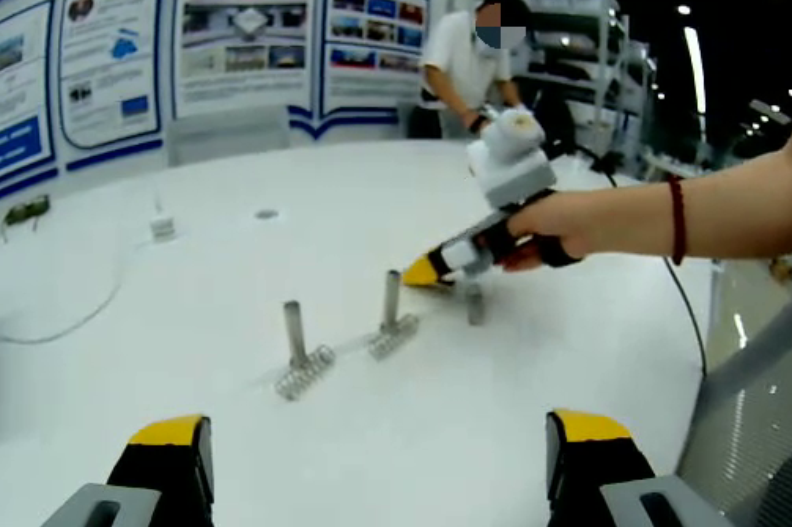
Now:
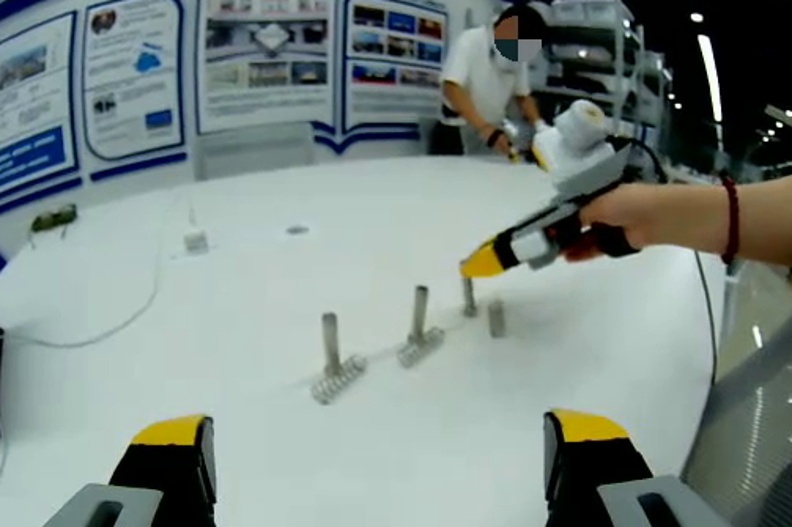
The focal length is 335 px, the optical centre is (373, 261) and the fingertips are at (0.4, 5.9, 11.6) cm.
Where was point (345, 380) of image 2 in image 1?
[311, 374]
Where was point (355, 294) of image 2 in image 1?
[324, 282]
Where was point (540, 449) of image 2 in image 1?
[542, 448]
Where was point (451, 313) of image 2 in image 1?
[425, 300]
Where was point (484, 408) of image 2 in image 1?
[462, 403]
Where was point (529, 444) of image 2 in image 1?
[512, 442]
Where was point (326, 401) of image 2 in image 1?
[292, 397]
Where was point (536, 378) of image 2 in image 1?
[516, 370]
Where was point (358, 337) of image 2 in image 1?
[325, 326]
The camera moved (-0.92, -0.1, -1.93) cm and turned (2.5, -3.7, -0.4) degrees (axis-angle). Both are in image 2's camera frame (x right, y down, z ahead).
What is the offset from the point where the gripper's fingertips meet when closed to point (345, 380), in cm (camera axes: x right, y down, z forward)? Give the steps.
Same point in image 1: (311, 374)
Lens distortion: too large to triangulate
Depth by eye ≈ 26.2 cm
Right of the camera ≈ -2.3 cm
Down from the camera ≈ 9.8 cm
From the fingertips = (right, down, depth) − fingertips = (-2.3, 9.8, 26.2) − (0.4, 5.9, 11.6) = (-2.7, 3.9, 14.6) cm
Between the fingers? no
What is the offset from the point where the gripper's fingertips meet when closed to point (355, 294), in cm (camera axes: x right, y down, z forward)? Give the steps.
Same point in image 1: (324, 282)
Lens distortion: small
With the camera's turn undone = (324, 282) rotated by (-2.5, 3.7, 0.4) degrees = (346, 296)
Shift in x = 346 − 355 = -9 px, too small to triangulate
Depth by eye ≈ 38.2 cm
Right of the camera = (x − centre x) × depth / focal length = (355 − 373) × 38.2 / 335 = -2.1 cm
Down from the camera = (y − centre y) × depth / focal length = (294 − 261) × 38.2 / 335 = 3.8 cm
From the fingertips = (right, down, depth) − fingertips = (-2.1, 3.8, 38.2) − (0.4, 5.9, 11.6) = (-2.5, -2.1, 26.6) cm
Between the fingers? no
